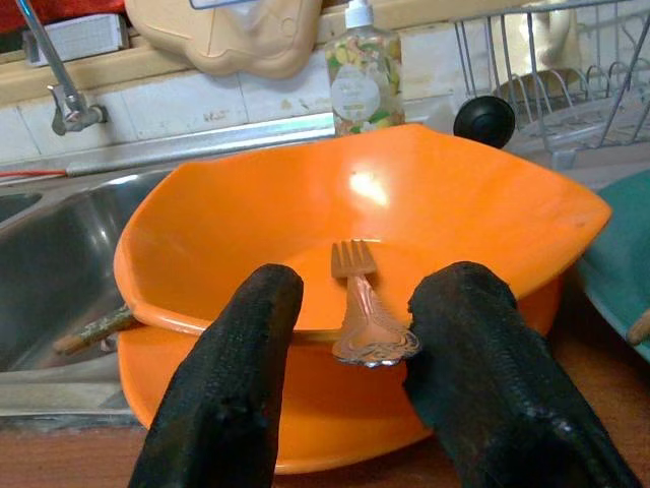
Is the point at x=35, y=241 less than 0.2 metres out from the lens? Return a boolean.
Answer:
false
Which has the lower depth value, the point at x=579, y=345 or the point at x=435, y=389?
Answer:
the point at x=435, y=389
Say whether the point at x=493, y=200 is located less than 0.3 metres from the camera that shot this. Return a boolean.
Answer:
true
distance from camera to the point at x=150, y=175?
Answer:
around 0.566 metres
Would the point at x=556, y=262 be more than 0.089 metres from the camera in this shot? Return a boolean.
Answer:
true
